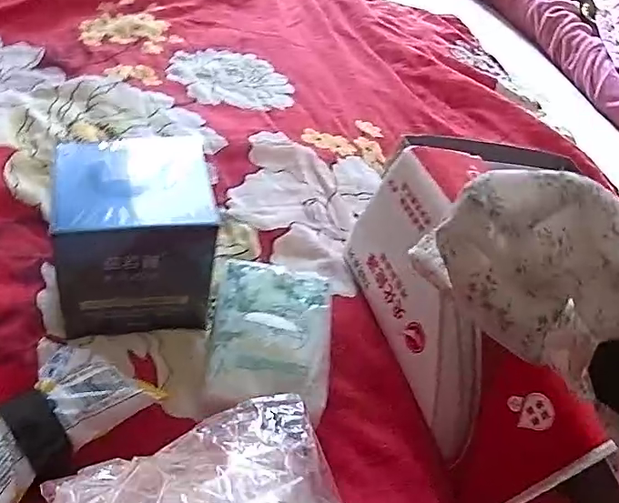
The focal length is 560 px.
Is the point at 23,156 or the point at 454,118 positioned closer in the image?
the point at 23,156

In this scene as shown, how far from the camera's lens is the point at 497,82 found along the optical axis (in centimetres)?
65.8

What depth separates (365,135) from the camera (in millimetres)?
462

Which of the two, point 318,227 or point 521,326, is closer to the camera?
point 521,326

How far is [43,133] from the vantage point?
1.130ft

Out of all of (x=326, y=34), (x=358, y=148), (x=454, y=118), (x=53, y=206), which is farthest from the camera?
(x=326, y=34)

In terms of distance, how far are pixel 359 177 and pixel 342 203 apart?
0.128 feet

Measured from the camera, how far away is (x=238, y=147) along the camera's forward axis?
38.4cm

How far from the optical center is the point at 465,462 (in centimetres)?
25.1

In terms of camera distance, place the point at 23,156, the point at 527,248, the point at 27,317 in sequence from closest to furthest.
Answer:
1. the point at 527,248
2. the point at 27,317
3. the point at 23,156

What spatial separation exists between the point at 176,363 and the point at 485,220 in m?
0.191

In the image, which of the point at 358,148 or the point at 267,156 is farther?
the point at 358,148

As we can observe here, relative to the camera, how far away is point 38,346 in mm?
242

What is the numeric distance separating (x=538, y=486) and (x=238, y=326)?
0.155 m

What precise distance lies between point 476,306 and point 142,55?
16.83 inches

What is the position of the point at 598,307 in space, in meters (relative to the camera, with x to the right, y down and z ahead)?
(0.060, 0.008, 0.104)

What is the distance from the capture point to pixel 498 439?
0.235 metres

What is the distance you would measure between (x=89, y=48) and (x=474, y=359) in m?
0.402

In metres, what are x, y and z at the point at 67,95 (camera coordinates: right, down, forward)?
(-0.176, -0.127, 0.389)

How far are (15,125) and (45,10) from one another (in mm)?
197

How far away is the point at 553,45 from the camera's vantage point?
911 mm

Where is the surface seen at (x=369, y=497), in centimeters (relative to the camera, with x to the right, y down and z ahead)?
(3.0, 11.1, 23.7)

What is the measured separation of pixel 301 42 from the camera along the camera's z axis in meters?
0.563
